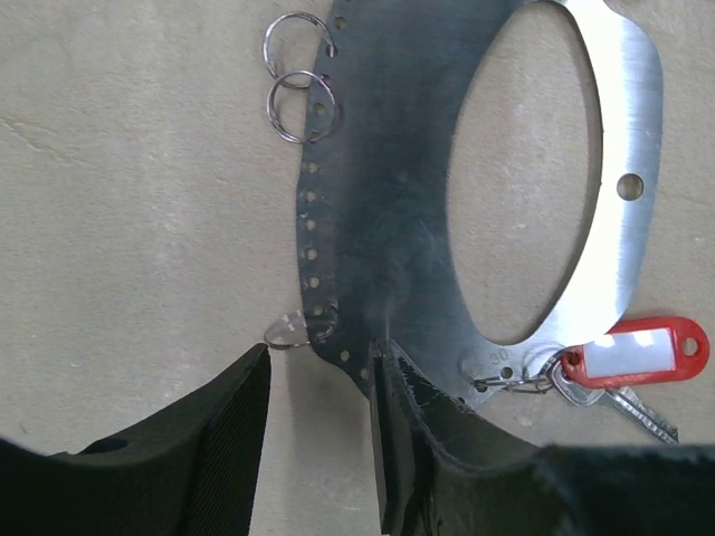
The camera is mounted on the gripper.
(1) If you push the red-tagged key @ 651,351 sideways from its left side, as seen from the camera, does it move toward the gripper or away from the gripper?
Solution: away from the gripper
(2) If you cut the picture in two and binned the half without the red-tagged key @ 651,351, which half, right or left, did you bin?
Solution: left
